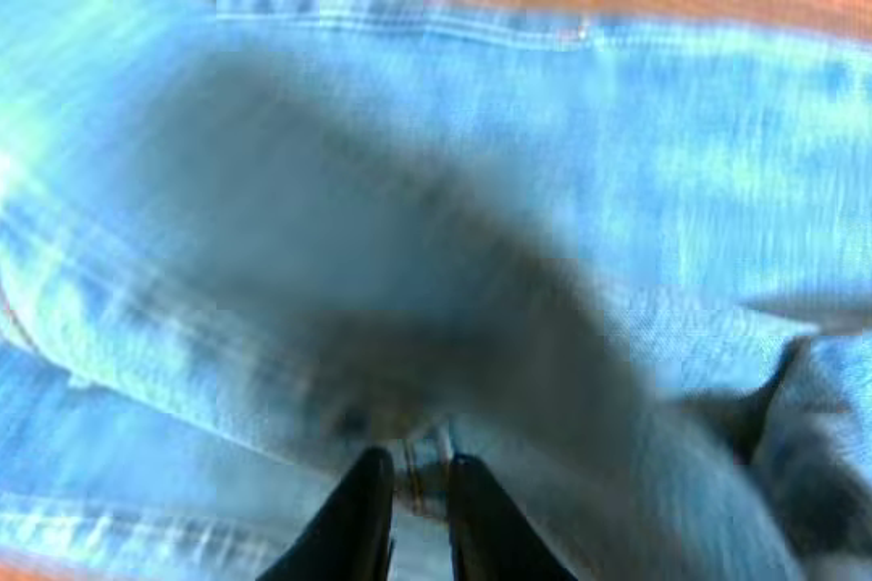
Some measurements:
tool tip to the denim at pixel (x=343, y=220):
75 mm
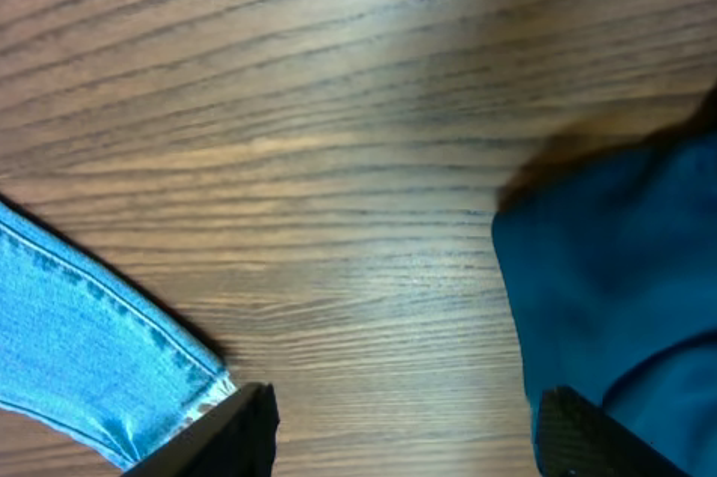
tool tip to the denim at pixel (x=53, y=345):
239 mm
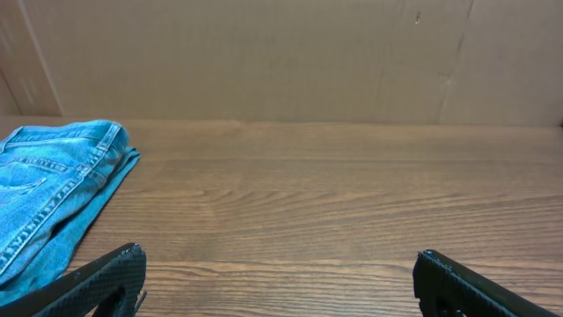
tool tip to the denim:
375 mm
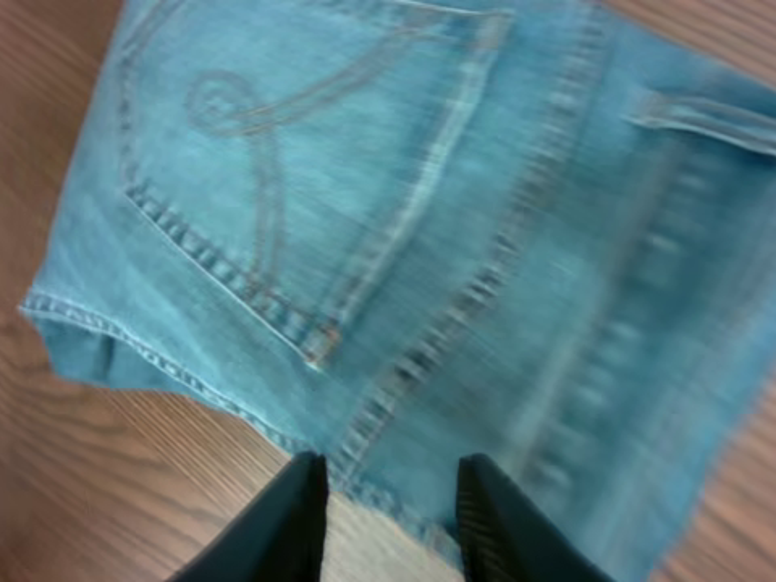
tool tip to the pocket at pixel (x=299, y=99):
159 mm
